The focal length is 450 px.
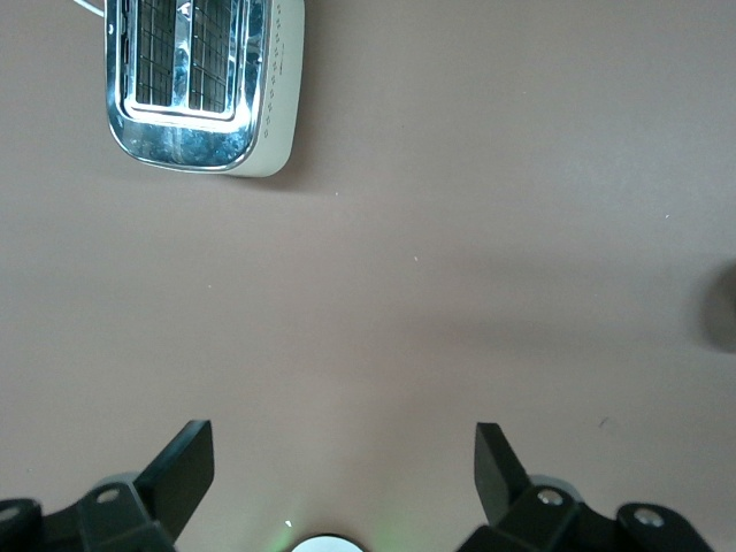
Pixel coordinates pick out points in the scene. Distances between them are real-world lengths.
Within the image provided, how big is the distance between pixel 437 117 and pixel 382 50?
0.112 meters

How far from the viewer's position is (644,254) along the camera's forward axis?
0.610 m

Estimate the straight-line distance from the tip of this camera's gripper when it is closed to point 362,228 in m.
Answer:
0.475

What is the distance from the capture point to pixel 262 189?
61.5cm

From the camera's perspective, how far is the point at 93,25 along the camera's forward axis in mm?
582

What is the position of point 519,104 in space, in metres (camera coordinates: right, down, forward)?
(0.193, -0.231, 0.579)

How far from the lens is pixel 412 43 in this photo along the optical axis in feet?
1.871

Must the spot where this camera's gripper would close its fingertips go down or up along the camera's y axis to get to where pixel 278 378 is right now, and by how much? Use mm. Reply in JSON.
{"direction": "down", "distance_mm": 85}

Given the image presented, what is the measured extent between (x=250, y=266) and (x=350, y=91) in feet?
0.904

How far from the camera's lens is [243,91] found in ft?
1.375

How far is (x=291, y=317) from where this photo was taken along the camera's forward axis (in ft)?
2.130

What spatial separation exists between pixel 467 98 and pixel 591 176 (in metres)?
0.196

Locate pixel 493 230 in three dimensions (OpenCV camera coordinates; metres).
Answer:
(0.168, -0.069, 0.612)

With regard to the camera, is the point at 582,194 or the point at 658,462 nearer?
the point at 582,194

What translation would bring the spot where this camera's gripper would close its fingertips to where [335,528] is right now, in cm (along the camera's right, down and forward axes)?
(-4.8, 33.7, 55.0)

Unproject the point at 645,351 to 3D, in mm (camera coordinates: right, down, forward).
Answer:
(394, 101, 636)

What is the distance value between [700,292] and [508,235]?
28.2cm

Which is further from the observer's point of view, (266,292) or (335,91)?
(266,292)

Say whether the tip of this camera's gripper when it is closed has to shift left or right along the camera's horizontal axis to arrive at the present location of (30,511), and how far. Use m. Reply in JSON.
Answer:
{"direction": "left", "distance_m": 0.065}

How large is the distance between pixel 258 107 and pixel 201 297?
0.325 metres

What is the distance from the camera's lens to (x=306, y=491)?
27.71 inches

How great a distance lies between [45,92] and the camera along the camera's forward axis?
602mm

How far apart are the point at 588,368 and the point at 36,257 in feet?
2.700

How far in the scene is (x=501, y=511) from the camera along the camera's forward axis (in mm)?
117
